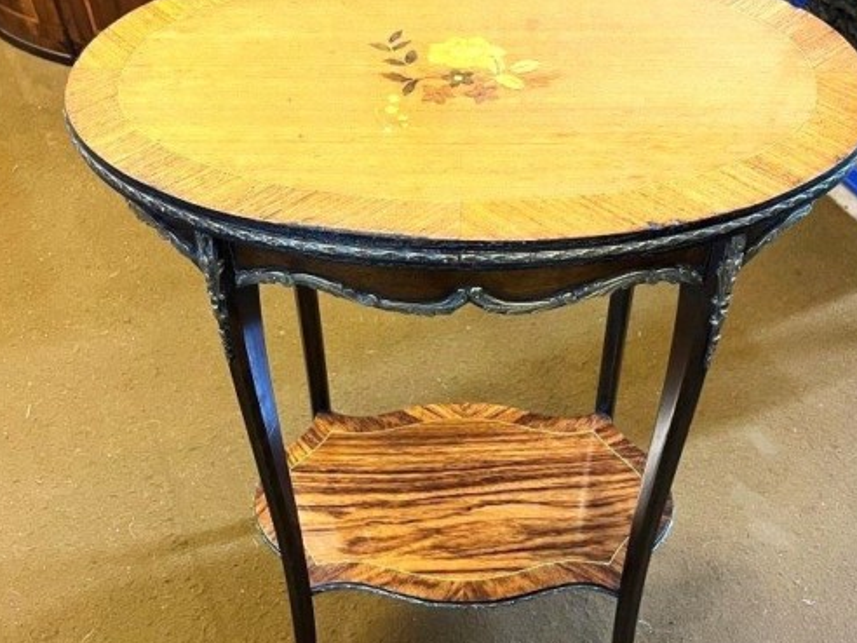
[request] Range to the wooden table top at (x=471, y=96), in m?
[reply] 1.489 m.
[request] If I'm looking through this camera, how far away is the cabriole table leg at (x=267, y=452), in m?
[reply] 1.578 m.
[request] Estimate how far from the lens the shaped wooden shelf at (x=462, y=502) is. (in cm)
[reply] 183.7 cm.
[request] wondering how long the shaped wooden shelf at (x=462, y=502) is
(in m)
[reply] 0.481 m.
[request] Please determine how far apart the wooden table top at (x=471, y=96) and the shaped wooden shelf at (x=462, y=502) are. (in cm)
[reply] 53.7 cm.
